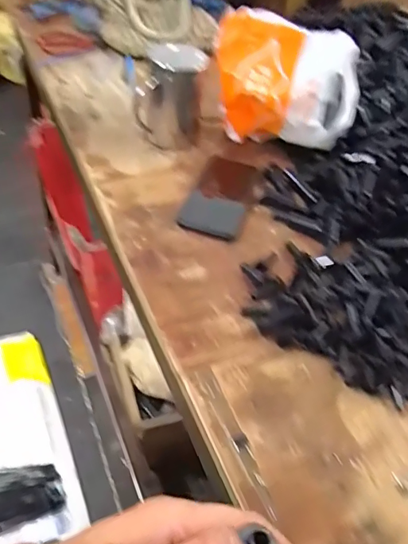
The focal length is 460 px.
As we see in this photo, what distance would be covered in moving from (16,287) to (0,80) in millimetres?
1115

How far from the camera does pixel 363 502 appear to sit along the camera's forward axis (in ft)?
1.18

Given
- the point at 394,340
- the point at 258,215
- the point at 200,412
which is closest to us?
the point at 200,412

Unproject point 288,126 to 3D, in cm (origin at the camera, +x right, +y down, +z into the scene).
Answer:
(11.4, -19.6, 62.9)

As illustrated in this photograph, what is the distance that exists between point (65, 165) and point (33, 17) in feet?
0.95

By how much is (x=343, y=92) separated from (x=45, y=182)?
69.8 centimetres

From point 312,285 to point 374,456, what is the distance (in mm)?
177

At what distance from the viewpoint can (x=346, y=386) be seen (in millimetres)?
429

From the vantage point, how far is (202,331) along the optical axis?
45.4 centimetres

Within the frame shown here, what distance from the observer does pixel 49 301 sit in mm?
1370

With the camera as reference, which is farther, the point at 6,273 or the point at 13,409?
the point at 6,273

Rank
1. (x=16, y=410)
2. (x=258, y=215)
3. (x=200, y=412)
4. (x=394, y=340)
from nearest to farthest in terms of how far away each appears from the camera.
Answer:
(x=200, y=412), (x=394, y=340), (x=258, y=215), (x=16, y=410)

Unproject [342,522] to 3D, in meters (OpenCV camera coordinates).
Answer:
(0.105, 0.190, 0.346)

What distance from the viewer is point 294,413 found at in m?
0.41

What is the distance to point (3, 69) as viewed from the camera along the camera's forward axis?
2.02 metres

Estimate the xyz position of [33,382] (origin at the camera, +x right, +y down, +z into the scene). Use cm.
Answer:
(-43.0, 27.9, 116.7)

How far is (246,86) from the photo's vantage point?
605 millimetres

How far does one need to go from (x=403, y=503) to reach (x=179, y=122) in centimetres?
56.2

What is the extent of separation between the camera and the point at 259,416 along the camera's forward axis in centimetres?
40.0

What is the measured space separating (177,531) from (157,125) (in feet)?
1.83

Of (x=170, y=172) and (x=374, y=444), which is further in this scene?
(x=170, y=172)

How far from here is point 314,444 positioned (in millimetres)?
388

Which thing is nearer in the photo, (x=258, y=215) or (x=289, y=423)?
(x=289, y=423)
